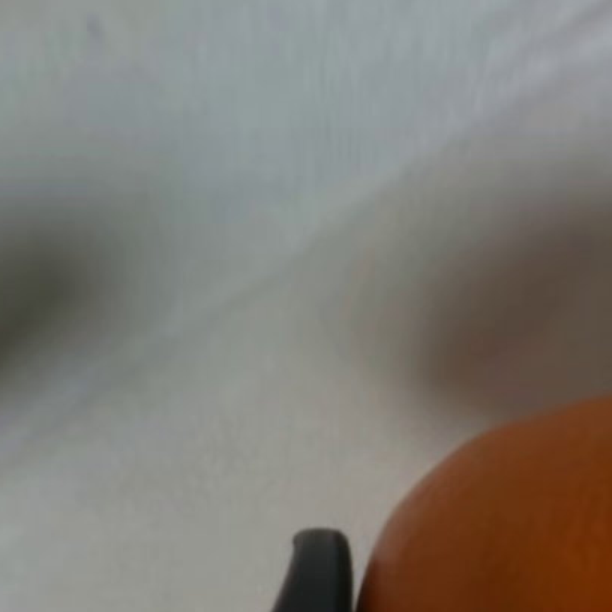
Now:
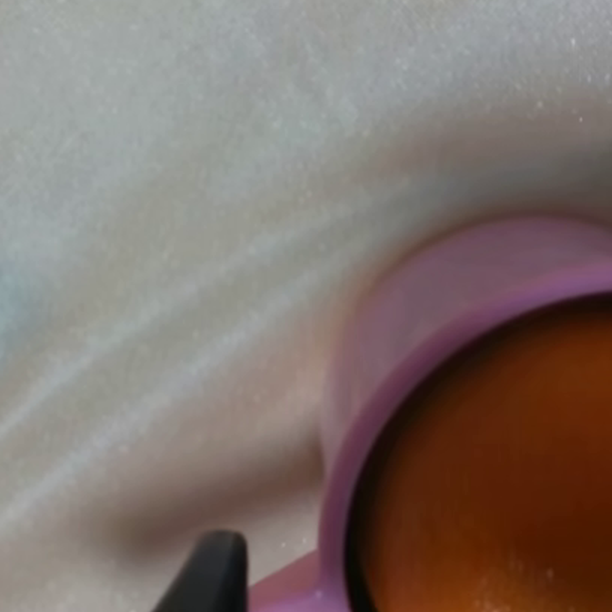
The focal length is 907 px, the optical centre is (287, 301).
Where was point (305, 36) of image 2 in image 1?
out of view
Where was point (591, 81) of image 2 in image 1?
out of view
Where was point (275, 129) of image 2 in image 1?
out of view
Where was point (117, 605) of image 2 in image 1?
out of view
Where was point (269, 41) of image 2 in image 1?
out of view
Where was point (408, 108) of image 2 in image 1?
out of view
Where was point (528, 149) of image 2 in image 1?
out of view
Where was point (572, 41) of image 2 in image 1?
out of view
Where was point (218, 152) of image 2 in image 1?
out of view
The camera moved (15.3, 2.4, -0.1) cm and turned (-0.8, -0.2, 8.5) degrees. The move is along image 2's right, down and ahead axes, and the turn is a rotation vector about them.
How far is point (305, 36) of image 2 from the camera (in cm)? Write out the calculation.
In image 1: out of view, so can't triangulate
Depth by eye ≈ 17.8 cm
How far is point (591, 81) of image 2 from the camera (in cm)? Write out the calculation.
In image 1: out of view, so can't triangulate
Depth by eye ≈ 18.1 cm
